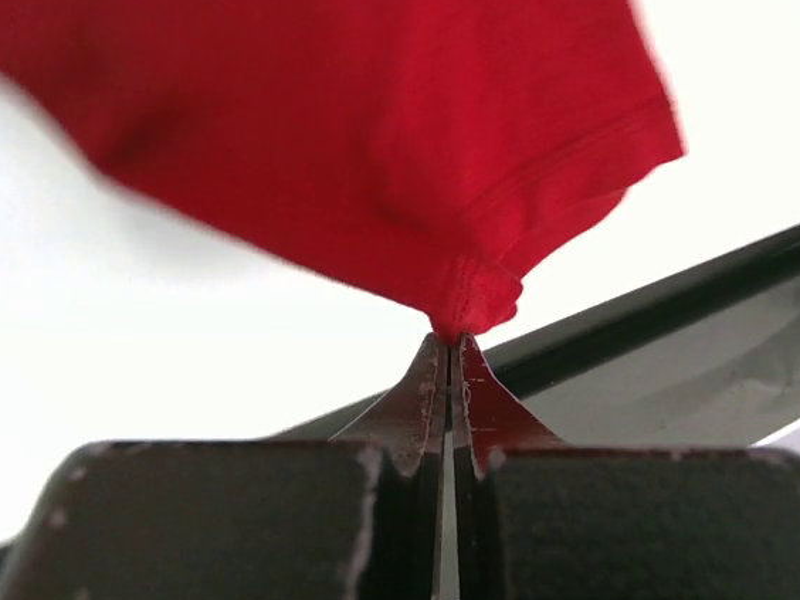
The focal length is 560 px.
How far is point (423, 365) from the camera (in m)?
0.119
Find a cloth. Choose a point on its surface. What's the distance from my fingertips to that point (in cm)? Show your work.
Where the fingertips would meet: pixel (449, 347), depth ~ 14.9 cm
Cloth: pixel (404, 114), depth ~ 17.0 cm
Ahead = object depth - fingertip depth = 17.0 - 14.9 = 2.1 cm
Right of the fingertips ~ -1.4 cm
Down from the fingertips ~ -6.9 cm
Distance = sqrt(ahead**2 + right**2 + down**2) = sqrt(2.1**2 + (-1.4)**2 + (-6.9)**2) = 7.3 cm
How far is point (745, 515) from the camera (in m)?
0.032
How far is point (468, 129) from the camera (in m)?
0.181
